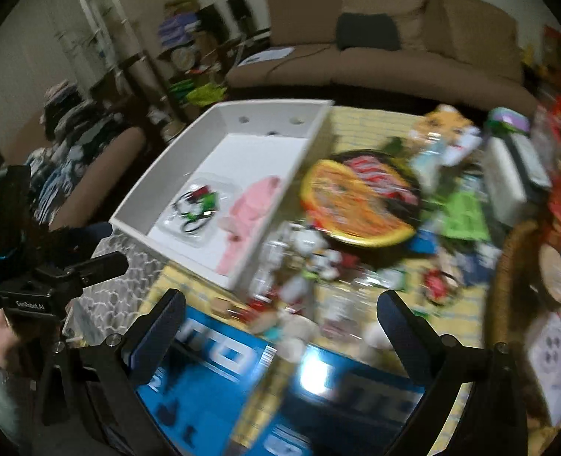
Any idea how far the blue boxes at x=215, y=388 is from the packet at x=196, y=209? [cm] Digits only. 34.6
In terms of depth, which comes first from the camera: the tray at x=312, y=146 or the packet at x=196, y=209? tray
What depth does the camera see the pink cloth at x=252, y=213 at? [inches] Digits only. 15.7
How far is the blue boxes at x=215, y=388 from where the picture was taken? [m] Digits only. 0.212
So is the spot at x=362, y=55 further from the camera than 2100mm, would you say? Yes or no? No.
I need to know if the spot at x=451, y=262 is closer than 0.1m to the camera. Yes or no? No.
